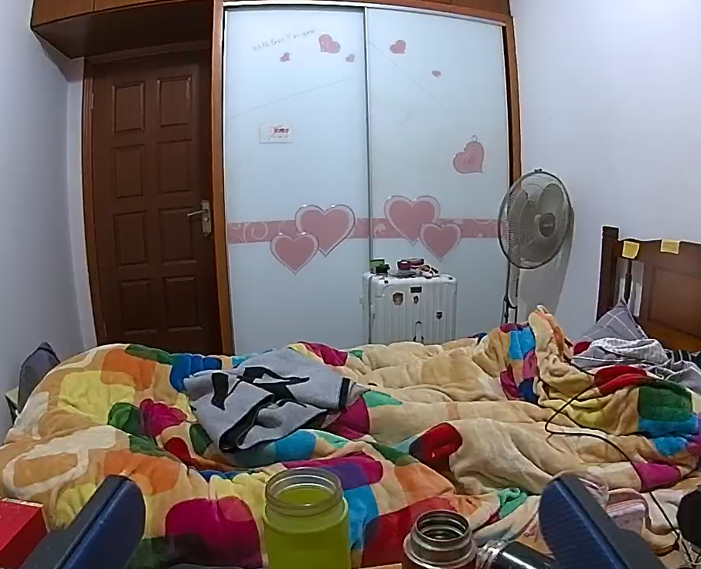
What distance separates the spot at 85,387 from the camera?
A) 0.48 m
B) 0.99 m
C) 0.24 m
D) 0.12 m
B) 0.99 m
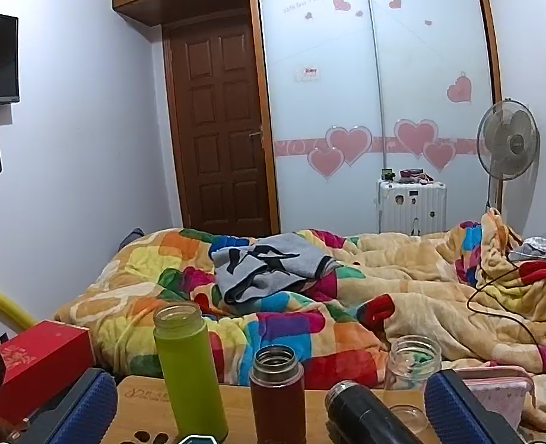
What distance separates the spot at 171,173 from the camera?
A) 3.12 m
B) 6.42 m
A) 3.12 m
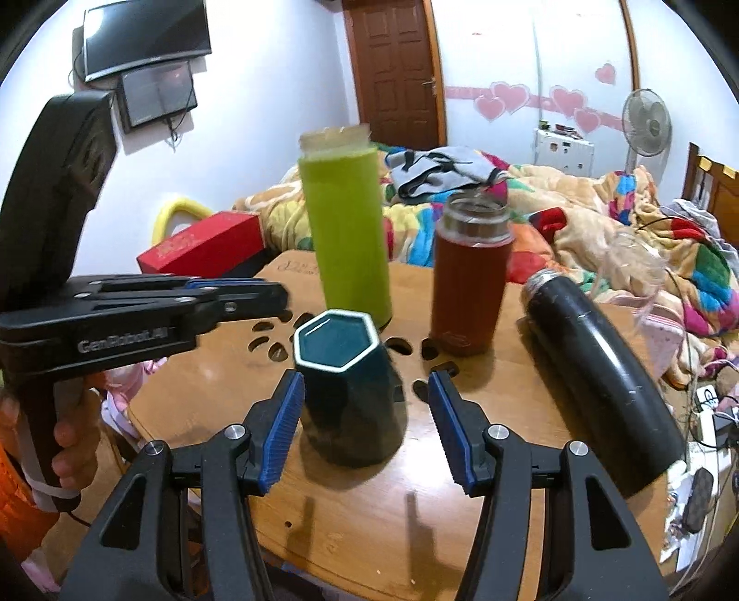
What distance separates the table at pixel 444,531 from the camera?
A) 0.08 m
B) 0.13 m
B) 0.13 m
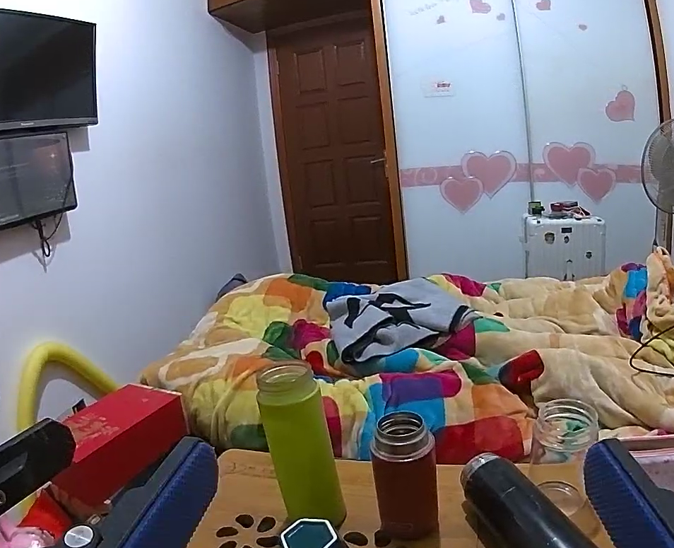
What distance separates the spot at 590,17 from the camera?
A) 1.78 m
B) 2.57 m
A) 1.78 m
